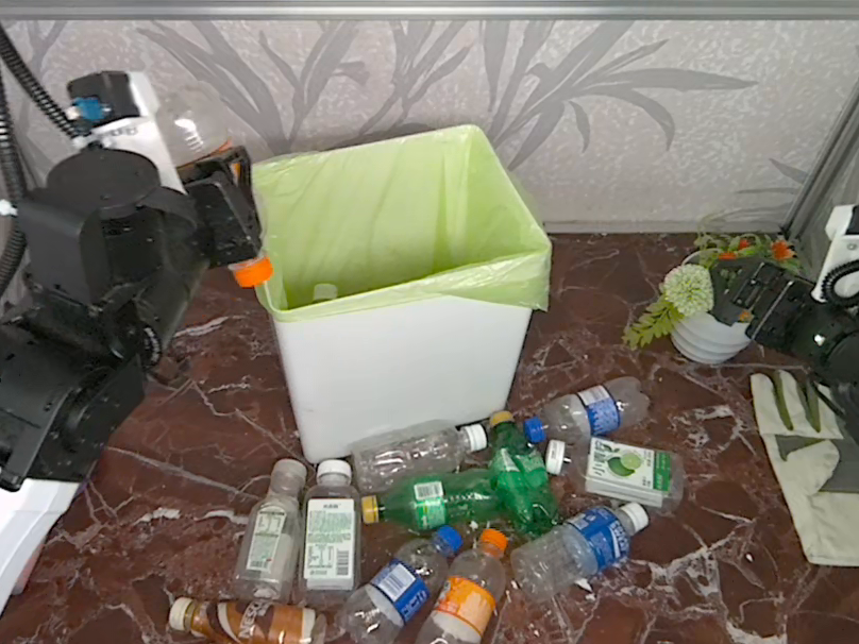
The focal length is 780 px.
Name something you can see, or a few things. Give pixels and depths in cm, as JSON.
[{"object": "clear bottle white cap", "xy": [396, 455], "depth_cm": 93.3}, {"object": "green plastic soda bottle", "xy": [427, 501], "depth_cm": 88.9}, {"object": "aluminium frame crossbar", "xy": [838, 2], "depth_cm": 97.6}]
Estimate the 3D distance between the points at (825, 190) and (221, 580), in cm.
102.3
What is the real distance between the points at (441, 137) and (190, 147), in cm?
41.0
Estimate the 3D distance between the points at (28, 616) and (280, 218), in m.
0.53
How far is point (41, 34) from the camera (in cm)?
101.9
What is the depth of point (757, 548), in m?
0.91
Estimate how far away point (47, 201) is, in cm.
39.2
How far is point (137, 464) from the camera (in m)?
0.98
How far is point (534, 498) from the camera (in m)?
0.92
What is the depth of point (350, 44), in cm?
104.2
